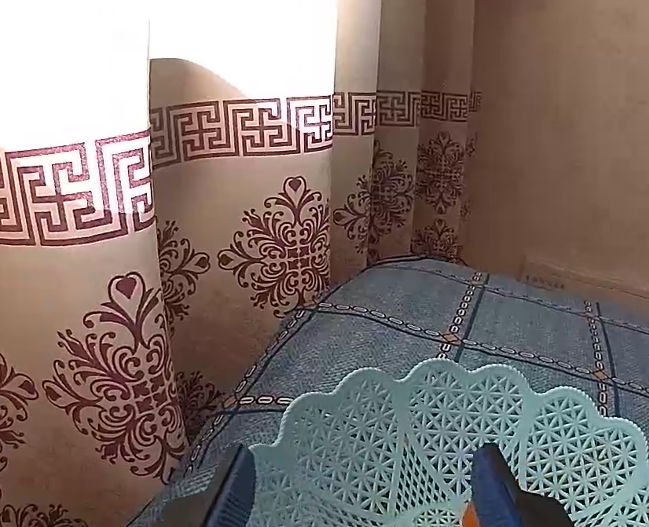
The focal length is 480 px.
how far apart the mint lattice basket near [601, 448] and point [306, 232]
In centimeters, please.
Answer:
approximately 30.6 centimeters
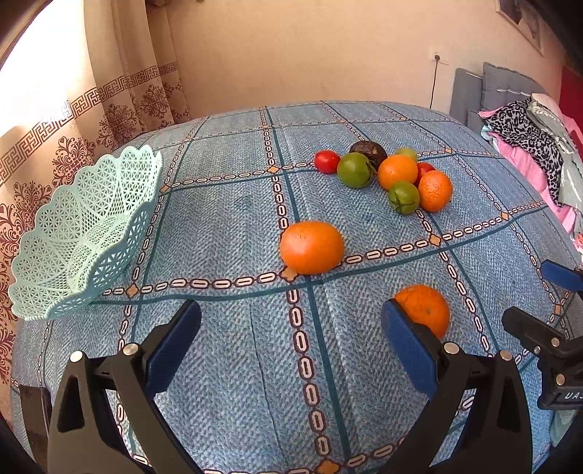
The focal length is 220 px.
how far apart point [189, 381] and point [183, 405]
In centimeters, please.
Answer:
approximately 1.6 centimeters
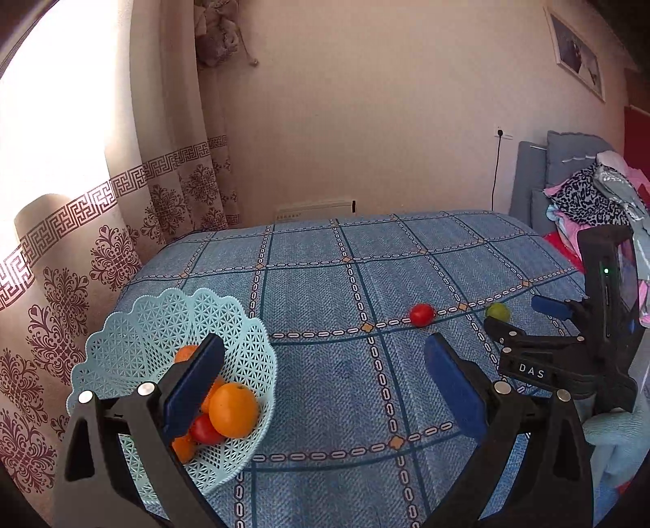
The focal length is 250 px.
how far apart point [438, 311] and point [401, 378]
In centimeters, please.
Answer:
approximately 10.4 centimeters
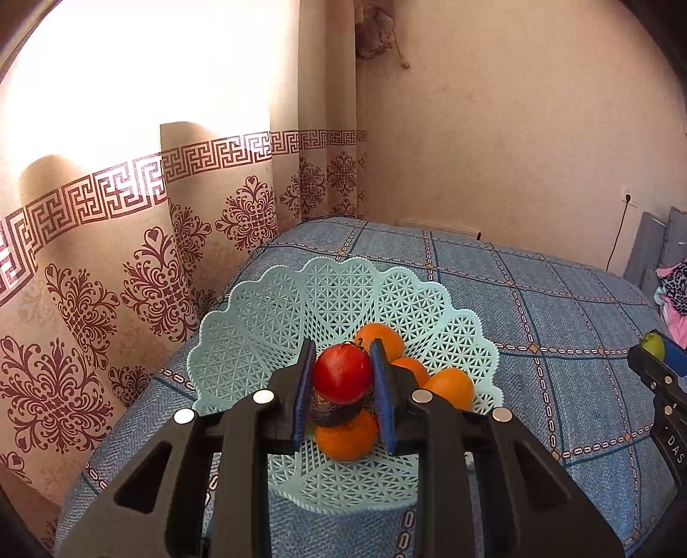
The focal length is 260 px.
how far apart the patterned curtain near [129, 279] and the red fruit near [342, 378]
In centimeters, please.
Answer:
approximately 24.9 centimeters
